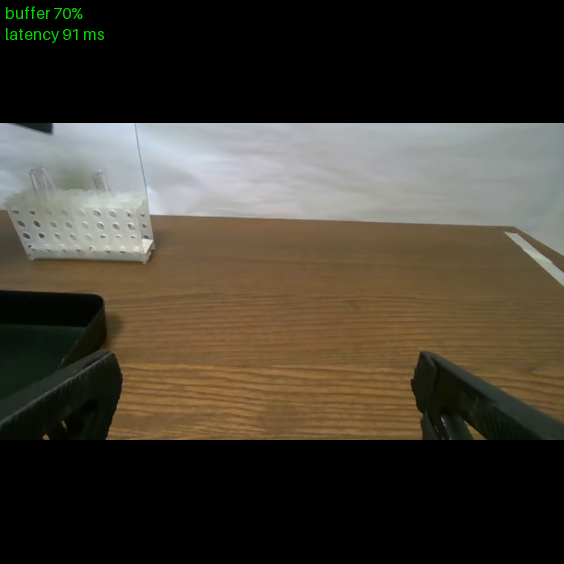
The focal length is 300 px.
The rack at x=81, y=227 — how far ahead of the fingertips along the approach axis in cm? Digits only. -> 33.6
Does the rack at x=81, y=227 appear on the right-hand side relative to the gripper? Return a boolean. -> false
